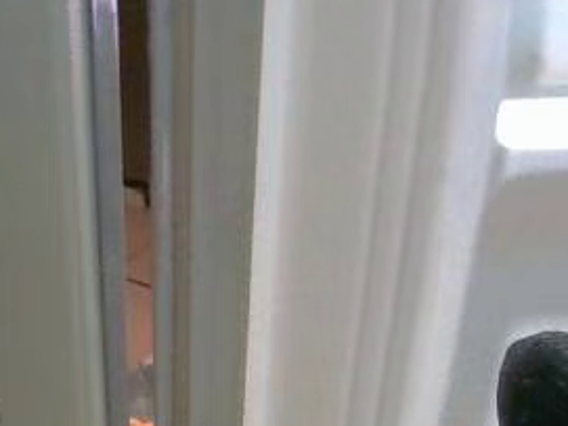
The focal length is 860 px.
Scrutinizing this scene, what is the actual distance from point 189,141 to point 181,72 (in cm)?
2.1

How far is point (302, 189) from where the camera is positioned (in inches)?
9.95

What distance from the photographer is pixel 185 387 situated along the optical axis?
30.5 cm

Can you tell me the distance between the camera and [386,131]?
0.710 ft

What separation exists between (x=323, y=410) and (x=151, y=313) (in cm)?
7.4

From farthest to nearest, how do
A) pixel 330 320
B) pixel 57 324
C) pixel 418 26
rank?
1. pixel 57 324
2. pixel 330 320
3. pixel 418 26

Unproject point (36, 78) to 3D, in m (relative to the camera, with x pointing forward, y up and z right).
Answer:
(0.271, 0.043, -0.079)

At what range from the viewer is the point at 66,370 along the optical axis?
0.317 meters

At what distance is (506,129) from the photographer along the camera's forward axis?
0.208 metres

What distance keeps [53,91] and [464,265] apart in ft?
0.463

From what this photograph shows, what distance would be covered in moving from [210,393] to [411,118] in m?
0.139

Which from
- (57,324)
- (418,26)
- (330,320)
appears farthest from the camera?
(57,324)

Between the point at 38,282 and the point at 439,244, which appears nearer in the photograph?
the point at 439,244

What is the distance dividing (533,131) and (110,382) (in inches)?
7.31

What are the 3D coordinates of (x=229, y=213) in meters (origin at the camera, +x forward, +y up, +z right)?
(0.273, 0.000, -0.018)

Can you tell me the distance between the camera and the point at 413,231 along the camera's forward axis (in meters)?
0.215

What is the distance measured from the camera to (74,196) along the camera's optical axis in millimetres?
286

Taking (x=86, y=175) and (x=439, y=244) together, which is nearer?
(x=439, y=244)

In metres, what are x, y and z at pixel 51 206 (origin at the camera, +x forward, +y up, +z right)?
(0.290, 0.002, -0.080)

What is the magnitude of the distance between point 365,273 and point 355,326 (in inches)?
0.70

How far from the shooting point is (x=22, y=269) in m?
0.304

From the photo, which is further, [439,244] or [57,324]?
[57,324]

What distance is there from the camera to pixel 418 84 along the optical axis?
0.674 feet
